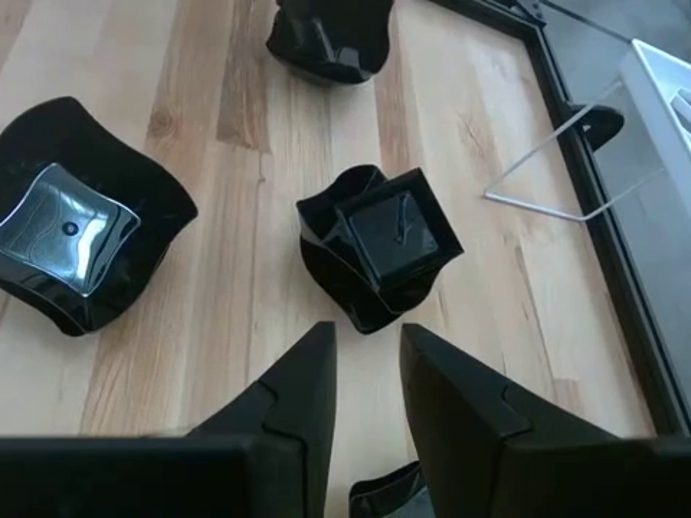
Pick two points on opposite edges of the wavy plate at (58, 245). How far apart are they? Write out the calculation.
True size: about 8.6 cm
Edge pixels: (0, 286), (115, 139)
Size in the image = sqrt((115 - 0)^2 + (286 - 139)^2) = 187 px
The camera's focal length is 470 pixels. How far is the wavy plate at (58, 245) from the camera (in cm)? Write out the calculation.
Depth = focal length * true size / size in the image = 470 * 8.6 / 187 = 21.6 cm
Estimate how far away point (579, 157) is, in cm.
48.3
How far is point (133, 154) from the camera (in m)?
0.23
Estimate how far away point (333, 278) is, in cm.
27.8
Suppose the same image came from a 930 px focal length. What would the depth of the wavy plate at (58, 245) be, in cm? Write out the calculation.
Depth = focal length * true size / size in the image = 930 * 8.6 / 187 = 42.8 cm
